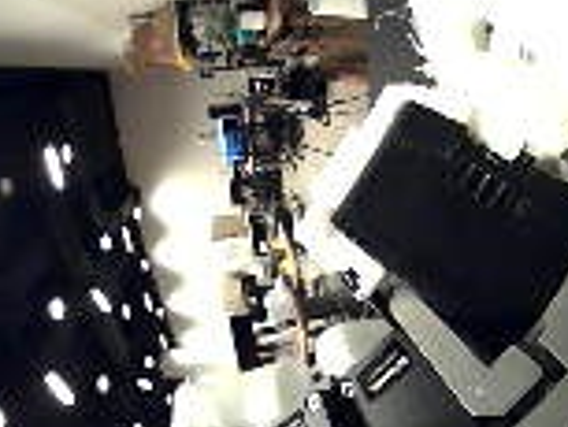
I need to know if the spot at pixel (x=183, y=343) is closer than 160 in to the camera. No.
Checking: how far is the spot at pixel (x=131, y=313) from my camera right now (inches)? About 215.5 in.
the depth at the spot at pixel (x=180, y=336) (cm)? About 696.9 cm.
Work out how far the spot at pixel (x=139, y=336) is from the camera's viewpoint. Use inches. About 219.8 in.
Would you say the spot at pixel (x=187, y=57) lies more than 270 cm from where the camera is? No.
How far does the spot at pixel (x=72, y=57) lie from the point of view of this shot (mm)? About 2990 mm.
